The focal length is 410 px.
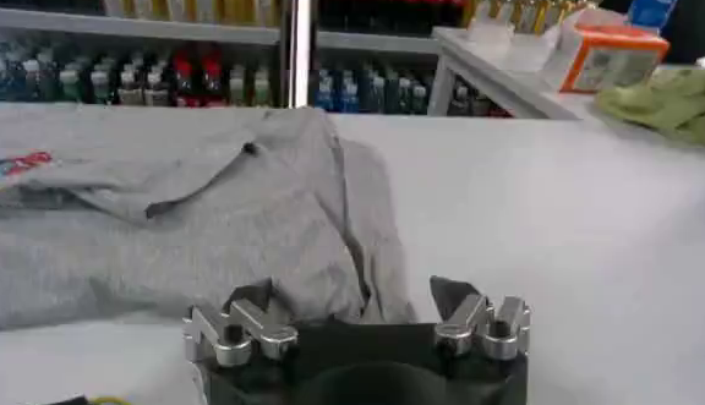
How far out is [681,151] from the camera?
0.486 meters

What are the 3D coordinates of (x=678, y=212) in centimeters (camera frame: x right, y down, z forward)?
(28.7, 0.9, 35.9)

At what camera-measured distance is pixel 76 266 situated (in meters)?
0.219

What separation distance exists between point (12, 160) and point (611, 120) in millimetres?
667

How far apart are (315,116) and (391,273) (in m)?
0.230

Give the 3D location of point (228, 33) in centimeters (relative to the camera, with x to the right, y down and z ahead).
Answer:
(-32.2, -43.6, 103.7)

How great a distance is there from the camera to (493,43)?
0.898 metres

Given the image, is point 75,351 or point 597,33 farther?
point 597,33

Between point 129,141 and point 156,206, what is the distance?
0.350ft

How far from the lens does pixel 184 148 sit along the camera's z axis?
344 millimetres

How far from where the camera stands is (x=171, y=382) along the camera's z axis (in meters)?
0.172

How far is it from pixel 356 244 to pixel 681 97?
0.516 m

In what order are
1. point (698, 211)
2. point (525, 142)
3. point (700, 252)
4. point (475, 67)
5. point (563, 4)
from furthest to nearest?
point (563, 4)
point (475, 67)
point (525, 142)
point (698, 211)
point (700, 252)

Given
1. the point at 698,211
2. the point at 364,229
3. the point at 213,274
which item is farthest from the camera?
the point at 698,211

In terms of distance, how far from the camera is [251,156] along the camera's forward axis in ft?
1.110

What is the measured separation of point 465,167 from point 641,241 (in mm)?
149

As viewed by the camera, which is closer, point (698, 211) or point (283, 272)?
point (283, 272)

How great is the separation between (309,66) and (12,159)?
2.731 ft

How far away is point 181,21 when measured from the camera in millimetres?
1027

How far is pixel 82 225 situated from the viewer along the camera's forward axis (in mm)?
246

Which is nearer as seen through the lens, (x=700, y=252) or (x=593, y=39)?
(x=700, y=252)

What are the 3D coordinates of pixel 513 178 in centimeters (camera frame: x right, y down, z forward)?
(14.7, -2.2, 37.4)

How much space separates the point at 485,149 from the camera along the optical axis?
16.47 inches
